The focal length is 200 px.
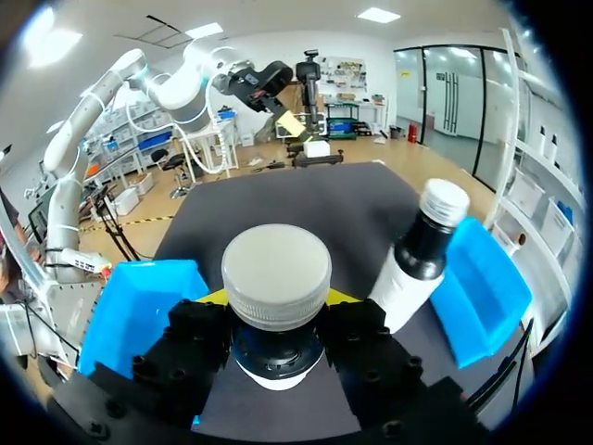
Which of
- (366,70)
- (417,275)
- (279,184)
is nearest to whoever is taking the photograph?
(417,275)

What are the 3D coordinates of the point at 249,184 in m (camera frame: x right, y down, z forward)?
(-0.108, -0.099, 0.577)

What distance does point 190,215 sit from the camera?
0.466 meters

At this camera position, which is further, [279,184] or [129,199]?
[129,199]

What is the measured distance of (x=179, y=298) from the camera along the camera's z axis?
0.261 meters

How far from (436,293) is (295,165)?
2.346 m

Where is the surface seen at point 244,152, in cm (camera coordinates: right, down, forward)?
(-75.5, -117.5, 338.5)

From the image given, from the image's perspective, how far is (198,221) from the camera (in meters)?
0.444

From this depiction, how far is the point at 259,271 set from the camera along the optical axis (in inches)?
2.91

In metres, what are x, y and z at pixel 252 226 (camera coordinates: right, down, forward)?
(-0.071, 0.020, 0.414)

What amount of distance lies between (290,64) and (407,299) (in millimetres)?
4414

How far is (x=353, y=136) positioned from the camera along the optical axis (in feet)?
11.662

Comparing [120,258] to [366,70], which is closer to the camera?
[120,258]

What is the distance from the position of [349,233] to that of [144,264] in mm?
374

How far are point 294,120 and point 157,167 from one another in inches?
170.06

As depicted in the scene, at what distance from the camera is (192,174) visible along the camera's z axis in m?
2.033

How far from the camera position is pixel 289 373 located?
0.277 feet

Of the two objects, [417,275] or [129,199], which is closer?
[417,275]

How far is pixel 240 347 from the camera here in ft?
0.285

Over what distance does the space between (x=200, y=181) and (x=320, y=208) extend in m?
2.485

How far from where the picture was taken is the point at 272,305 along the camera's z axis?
0.215ft

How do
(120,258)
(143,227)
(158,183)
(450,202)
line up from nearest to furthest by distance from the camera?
(450,202)
(120,258)
(143,227)
(158,183)

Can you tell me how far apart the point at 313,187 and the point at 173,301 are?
0.430 meters
